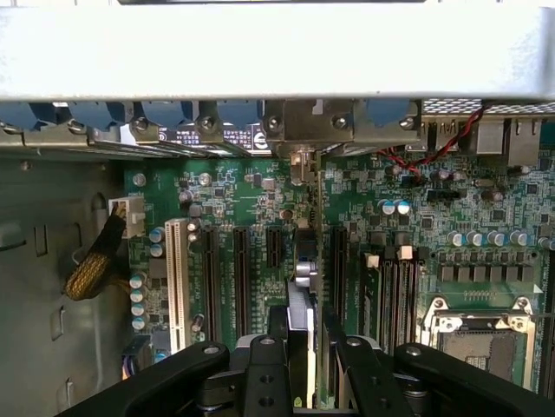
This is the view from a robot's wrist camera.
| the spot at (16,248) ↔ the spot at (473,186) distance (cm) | 24.6 |
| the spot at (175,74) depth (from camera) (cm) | 6.2 |
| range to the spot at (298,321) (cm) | 13.0 |
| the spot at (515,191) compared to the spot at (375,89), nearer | spot at (375,89) |
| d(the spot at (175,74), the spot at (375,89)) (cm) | 3.7 |
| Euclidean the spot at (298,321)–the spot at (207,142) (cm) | 7.4 |
